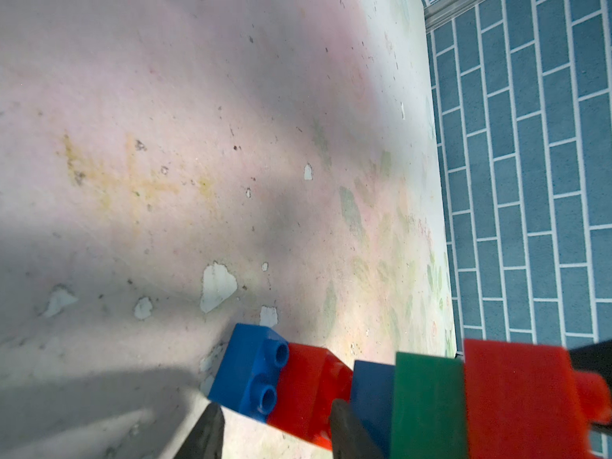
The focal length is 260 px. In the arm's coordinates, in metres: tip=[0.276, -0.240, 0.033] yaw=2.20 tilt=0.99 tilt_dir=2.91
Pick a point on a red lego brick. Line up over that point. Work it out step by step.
Red lego brick: at (316, 379)
Going straight down, the gripper lands at: (267, 401)
Error right in the picture: about 0.012 m
Error up in the picture: about 0.008 m
Picture right, in the arm's axes = (cos(yaw), sin(yaw)) = (cos(2.20), sin(2.20)) = (-0.589, 0.808)
Picture up, in the arm's axes = (-sin(yaw), cos(yaw)) = (-0.808, -0.589)
Move = error right * picture right + error up * picture up = 0.012 * (-0.589, 0.808) + 0.008 * (-0.808, -0.589) = (-0.014, 0.005) m
Goal = tip + move = (0.276, -0.240) + (-0.014, 0.005) = (0.262, -0.235) m
Length of the move = sqrt((-0.014)^2 + 0.005^2) = 0.015 m
Lined up before the move (within 0.02 m)? 0.015 < 0.02, so yes
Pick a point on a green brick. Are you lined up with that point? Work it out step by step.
Green brick: at (430, 437)
Going straight down, the gripper lands at: (267, 401)
Error right in the picture: about 0.014 m
Error up in the picture: about -0.001 m
Picture right, in the arm's axes = (cos(yaw), sin(yaw)) = (cos(2.20), sin(2.20)) = (-0.589, 0.808)
Picture up, in the arm's axes = (-sin(yaw), cos(yaw)) = (-0.808, -0.589)
Move = error right * picture right + error up * picture up = 0.014 * (-0.589, 0.808) + (-0.001) * (-0.808, -0.589) = (-0.007, 0.012) m
Goal = tip + move = (0.276, -0.240) + (-0.007, 0.012) = (0.269, -0.228) m
Length of the move = sqrt((-0.007)^2 + 0.012^2) = 0.014 m
Lined up (within 0.02 m)? 0.014 < 0.02, so yes
